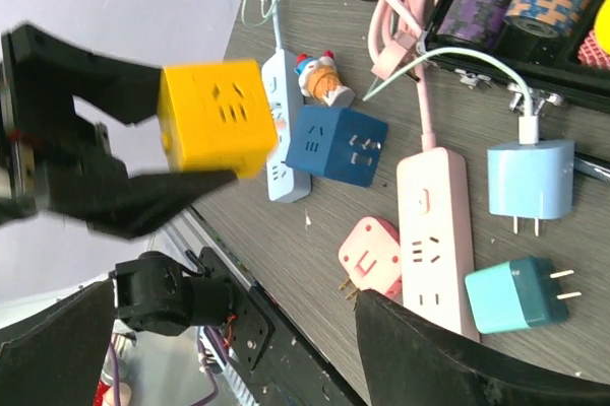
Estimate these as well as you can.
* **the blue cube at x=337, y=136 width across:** 81 mm.
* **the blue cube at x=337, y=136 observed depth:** 365 mm.
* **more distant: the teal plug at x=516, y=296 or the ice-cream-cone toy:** The ice-cream-cone toy.
